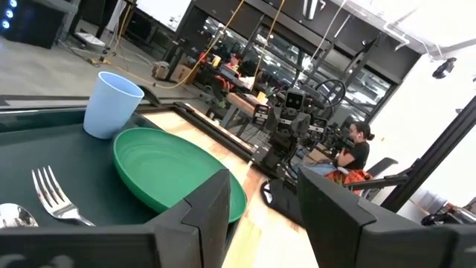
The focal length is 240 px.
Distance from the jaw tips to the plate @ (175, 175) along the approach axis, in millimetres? Approximately 298 millimetres.
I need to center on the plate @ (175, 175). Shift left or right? Left.
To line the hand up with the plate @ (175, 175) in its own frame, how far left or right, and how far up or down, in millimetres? Left: 131 millimetres, down: 165 millimetres.
